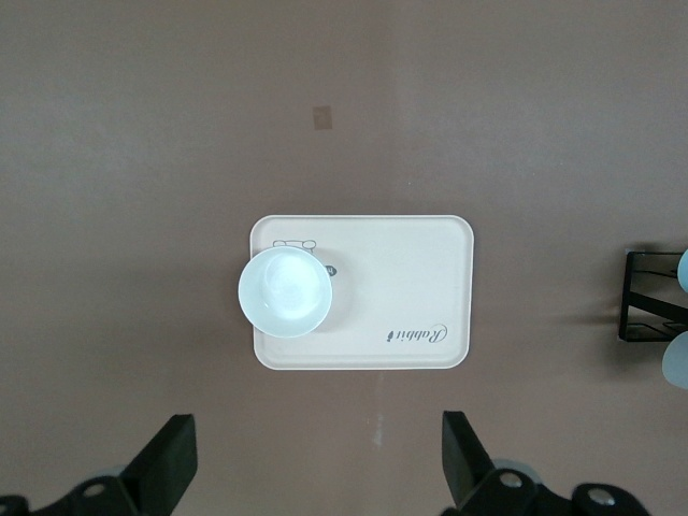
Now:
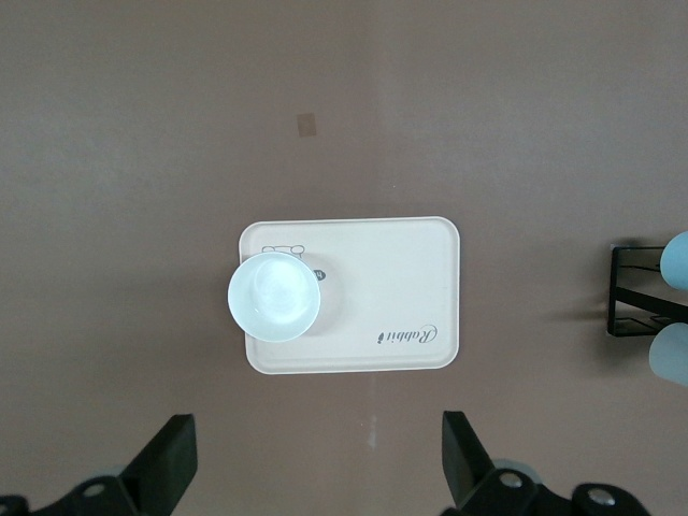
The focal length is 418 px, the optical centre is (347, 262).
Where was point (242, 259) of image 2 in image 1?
[253, 253]
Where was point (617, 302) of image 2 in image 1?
[630, 307]
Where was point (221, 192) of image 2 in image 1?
[234, 184]
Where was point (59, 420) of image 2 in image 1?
[62, 410]
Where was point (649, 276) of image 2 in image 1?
[665, 282]
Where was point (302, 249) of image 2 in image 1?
[314, 244]
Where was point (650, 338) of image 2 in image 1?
[663, 344]
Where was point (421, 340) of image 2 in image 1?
[431, 339]
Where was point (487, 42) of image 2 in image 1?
[509, 39]
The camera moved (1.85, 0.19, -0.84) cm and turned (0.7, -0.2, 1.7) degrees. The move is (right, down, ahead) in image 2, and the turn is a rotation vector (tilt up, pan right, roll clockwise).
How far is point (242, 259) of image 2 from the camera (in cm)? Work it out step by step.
Same point in image 1: (253, 253)
Lens distortion: small
With the camera's turn undone = (253, 253) rotated by (-0.7, 0.2, -1.7) degrees = (254, 261)
Disparity in x = 254 - 242 = 12 px
Pixels from centre = 254 - 347 = -93 px
Depth = (focal length * move right - pixels from centre * move ahead) / disparity = (418 * 1.85 - (-93) * (-0.84)) / 12 = (773.3 - 78.12) / 12 = 695.18 / 12 = 57.9 cm
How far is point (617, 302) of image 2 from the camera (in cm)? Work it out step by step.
Same point in image 1: (630, 307)
Lens distortion: small
With the camera's turn undone = (630, 307) rotated by (-0.7, 0.2, -1.7) degrees = (634, 304)
Disparity in x = 634 - 617 = 17 px
Pixels from centre = 634 - 347 = 287 px
Depth = (focal length * move right - pixels from centre * move ahead) / disparity = (418 * 1.85 - 287 * (-0.84)) / 17 = (773.3 - (-241.08)) / 17 = 1014.38 / 17 = 59.7 cm
